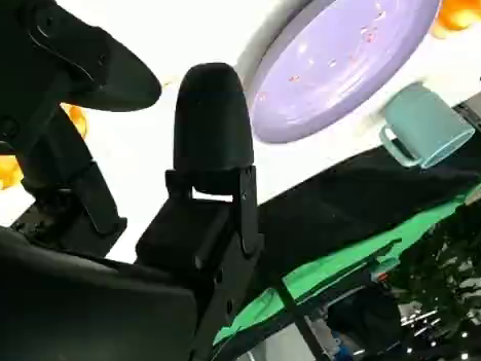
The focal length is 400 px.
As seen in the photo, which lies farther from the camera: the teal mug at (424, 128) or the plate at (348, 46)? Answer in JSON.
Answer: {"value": "teal mug"}
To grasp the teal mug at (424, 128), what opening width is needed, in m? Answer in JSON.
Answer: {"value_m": 0.12}
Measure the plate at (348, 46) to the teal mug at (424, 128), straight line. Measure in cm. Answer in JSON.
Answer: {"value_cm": 21}
